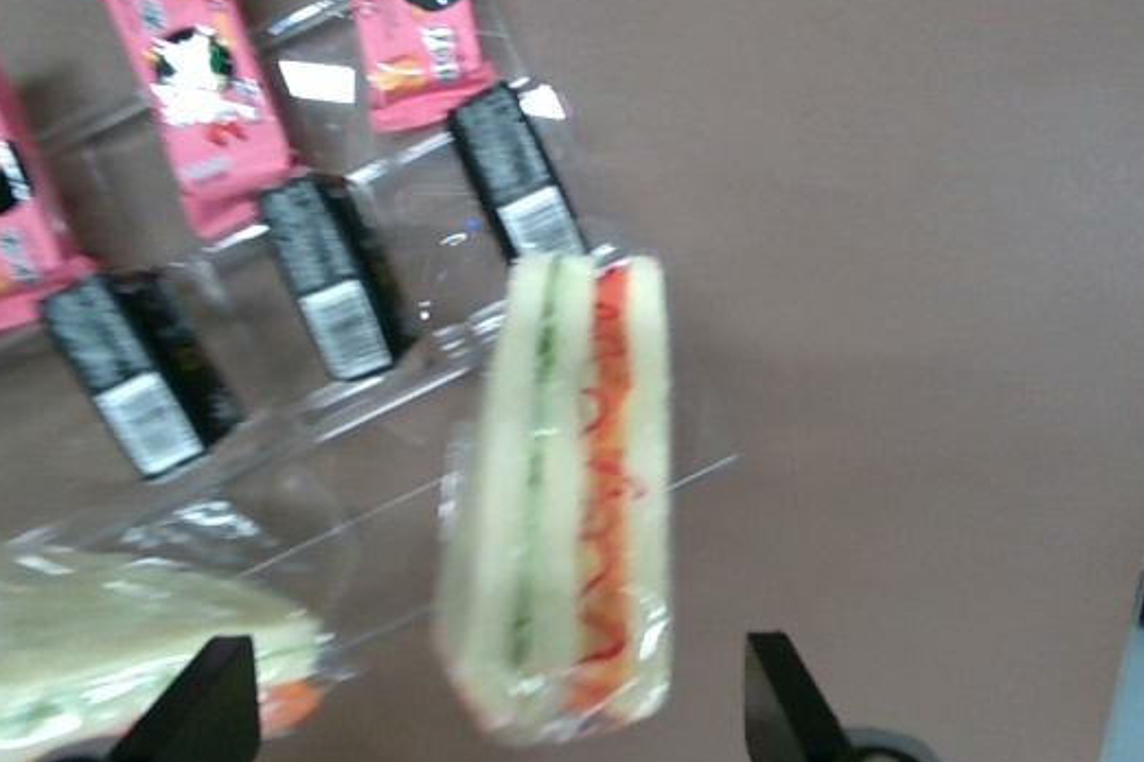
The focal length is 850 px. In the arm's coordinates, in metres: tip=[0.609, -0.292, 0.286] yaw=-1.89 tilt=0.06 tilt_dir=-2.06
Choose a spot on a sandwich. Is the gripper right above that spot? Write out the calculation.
Sandwich: at (564, 504)
Where the gripper would land: (510, 523)
Offset right in the picture ≈ 0.015 m
Offset up in the picture ≈ 0.002 m
Picture right, in the arm's axes = (cos(yaw), sin(yaw)) = (cos(-1.89), sin(-1.89)) = (-0.314, -0.949)
Picture up, in the arm's axes = (-sin(yaw), cos(yaw)) = (0.949, -0.314)
Move = offset right · picture right + offset up · picture up = 0.015 · (-0.314, -0.949) + 0.002 · (0.949, -0.314) = (-0.003, -0.015) m
Target = tip + move = (0.609, -0.292) + (-0.003, -0.015) = (0.606, -0.307) m
Distance to move = √((-0.003)² + (-0.015)²) = 0.015 m
Lined up (within 0.02 m)? 0.015 < 0.02, so yes
